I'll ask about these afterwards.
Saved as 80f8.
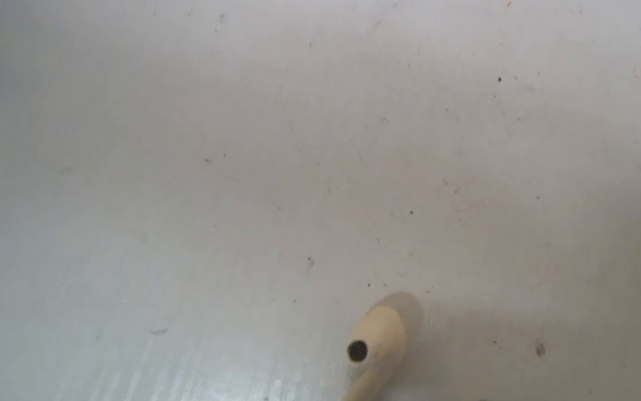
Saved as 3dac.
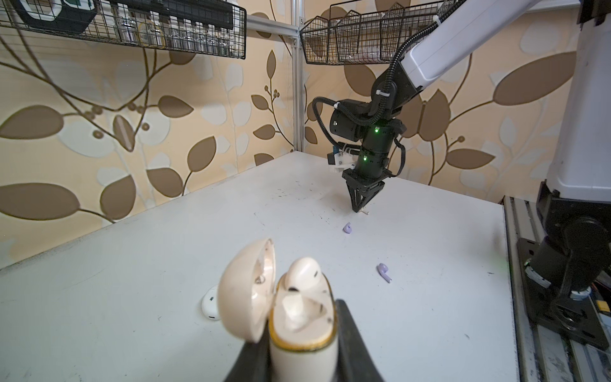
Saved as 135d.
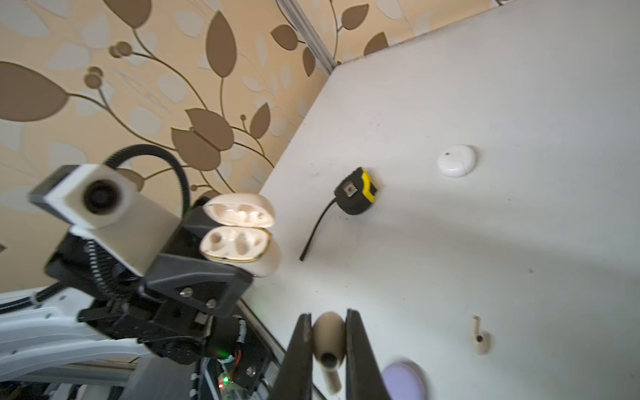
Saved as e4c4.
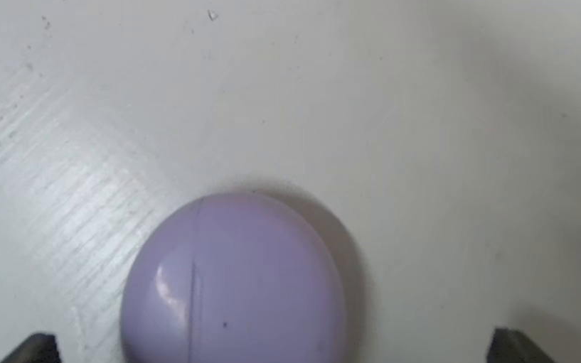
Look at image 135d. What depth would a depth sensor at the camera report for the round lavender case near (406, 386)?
The round lavender case near (406, 386) sits about 24.2 cm away.
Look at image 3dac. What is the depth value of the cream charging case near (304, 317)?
Roughly 6.5 cm from the viewpoint.
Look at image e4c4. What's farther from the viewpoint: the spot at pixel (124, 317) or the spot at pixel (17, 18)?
The spot at pixel (17, 18) sits farther back.
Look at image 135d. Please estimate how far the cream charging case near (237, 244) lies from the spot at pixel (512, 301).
I get 26.6 cm.
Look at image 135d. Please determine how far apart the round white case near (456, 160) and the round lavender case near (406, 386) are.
Roughly 26.4 cm.
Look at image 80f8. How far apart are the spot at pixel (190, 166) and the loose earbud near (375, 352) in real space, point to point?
I'd say 7.9 cm.
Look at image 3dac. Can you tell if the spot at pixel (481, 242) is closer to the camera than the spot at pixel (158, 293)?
no
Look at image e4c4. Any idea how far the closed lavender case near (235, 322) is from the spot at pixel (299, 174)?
Straight line: 3.7 cm.
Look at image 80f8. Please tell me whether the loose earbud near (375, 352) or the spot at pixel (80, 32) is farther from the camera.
That would be the spot at pixel (80, 32).
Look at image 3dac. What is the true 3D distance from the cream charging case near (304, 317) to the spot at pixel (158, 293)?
Somewhere around 36.6 cm.
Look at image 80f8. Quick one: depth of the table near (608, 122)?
10.5 cm from the camera.
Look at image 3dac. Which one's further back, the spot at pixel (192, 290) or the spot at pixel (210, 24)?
The spot at pixel (210, 24) is farther.
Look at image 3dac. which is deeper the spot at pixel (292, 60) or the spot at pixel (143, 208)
Probably the spot at pixel (292, 60).
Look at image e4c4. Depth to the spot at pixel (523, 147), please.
Its depth is about 12.2 cm.
